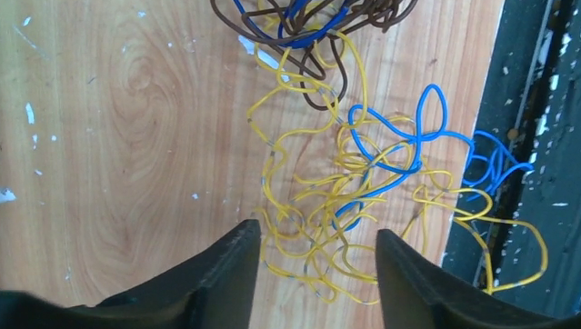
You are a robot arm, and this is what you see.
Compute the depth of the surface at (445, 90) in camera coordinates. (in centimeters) 19.5
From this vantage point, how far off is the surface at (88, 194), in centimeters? 19.2
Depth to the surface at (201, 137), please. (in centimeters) 19.0
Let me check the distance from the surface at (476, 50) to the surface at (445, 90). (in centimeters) 2.4
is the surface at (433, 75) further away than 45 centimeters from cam no
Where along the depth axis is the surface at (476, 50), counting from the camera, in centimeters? 19.2
